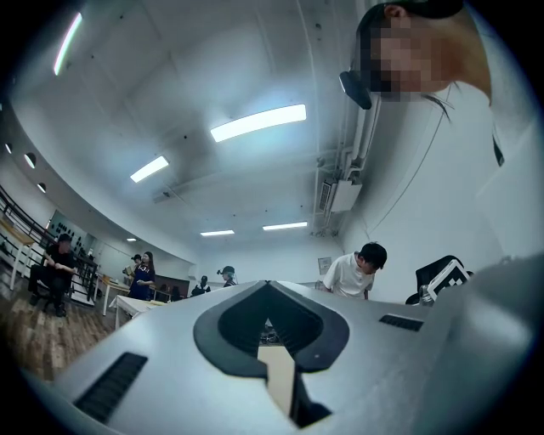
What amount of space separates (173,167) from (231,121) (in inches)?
96.62

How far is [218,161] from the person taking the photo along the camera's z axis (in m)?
2.72

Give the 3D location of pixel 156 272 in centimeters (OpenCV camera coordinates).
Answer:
(-635.8, 305.9, 537.8)

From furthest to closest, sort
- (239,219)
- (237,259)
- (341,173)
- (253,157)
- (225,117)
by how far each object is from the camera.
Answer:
(237,259), (239,219), (253,157), (341,173), (225,117)

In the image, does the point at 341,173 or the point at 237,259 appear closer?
the point at 341,173

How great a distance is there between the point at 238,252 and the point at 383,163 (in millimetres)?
5428

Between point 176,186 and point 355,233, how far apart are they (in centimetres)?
521.4

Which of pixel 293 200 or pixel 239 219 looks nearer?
pixel 293 200

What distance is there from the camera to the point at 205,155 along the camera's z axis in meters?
2.56

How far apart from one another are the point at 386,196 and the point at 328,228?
2839 millimetres

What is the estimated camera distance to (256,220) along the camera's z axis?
4.52 m

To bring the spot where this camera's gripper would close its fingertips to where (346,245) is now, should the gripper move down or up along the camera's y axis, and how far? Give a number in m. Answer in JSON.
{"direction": "down", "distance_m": 0.902}

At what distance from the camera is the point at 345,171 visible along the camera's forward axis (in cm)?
207.4

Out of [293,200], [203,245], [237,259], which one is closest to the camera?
[293,200]

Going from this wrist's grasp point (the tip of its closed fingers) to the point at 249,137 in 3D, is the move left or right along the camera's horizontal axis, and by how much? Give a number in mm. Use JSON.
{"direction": "left", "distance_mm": 443}

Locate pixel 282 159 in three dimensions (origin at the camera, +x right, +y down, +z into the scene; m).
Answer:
(0.242, -1.251, 2.603)

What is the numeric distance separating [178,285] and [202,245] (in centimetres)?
243.8

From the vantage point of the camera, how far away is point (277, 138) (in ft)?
7.63

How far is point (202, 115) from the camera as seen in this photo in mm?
1861

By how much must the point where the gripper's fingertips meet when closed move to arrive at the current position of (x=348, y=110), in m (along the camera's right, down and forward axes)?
(1.155, -1.675, 1.324)

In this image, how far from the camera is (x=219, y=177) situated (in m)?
2.95

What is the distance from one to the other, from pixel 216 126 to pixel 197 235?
493.5 centimetres

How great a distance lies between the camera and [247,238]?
5.45m

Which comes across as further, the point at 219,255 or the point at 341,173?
the point at 219,255

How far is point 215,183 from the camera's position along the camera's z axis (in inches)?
120.49

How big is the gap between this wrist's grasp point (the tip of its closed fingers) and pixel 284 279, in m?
4.79

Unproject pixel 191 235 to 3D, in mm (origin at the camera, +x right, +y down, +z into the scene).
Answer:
(-3562, 824, 5166)
